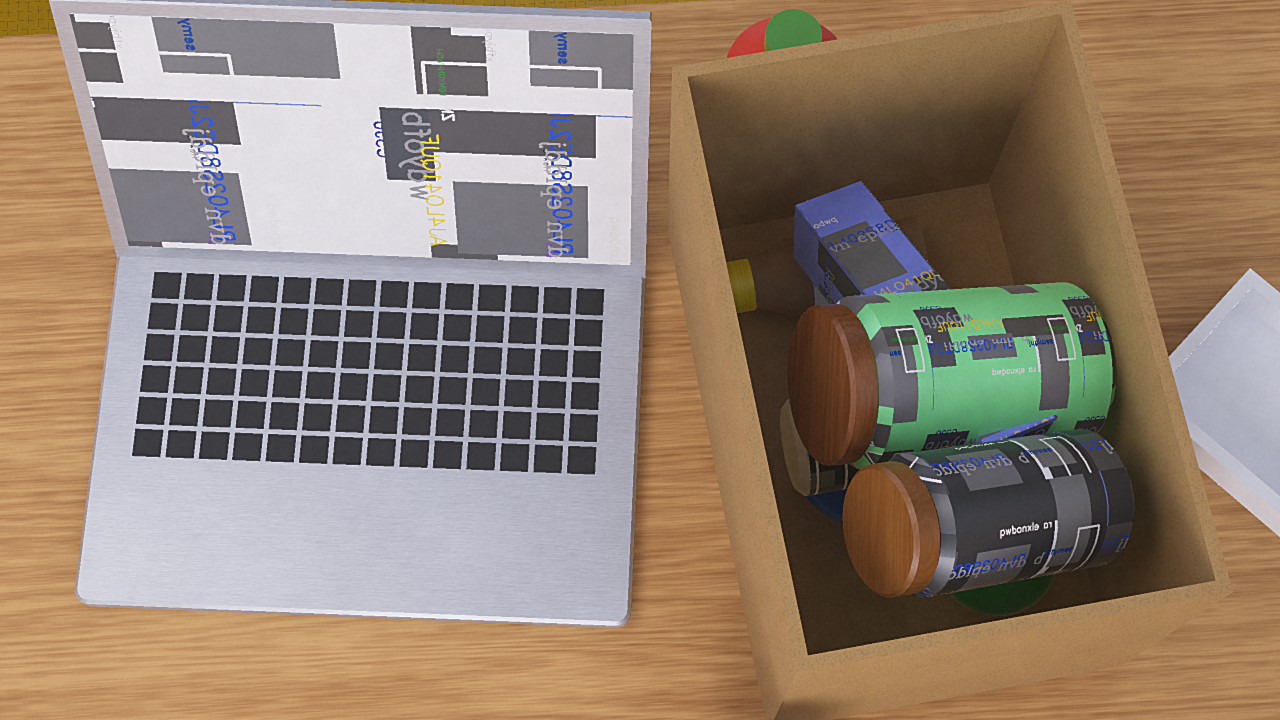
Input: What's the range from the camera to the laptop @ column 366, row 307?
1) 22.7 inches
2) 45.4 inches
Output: 2
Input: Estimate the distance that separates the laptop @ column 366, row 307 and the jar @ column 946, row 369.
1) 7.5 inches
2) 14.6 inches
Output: 2
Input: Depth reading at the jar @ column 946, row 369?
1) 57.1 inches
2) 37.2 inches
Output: 2
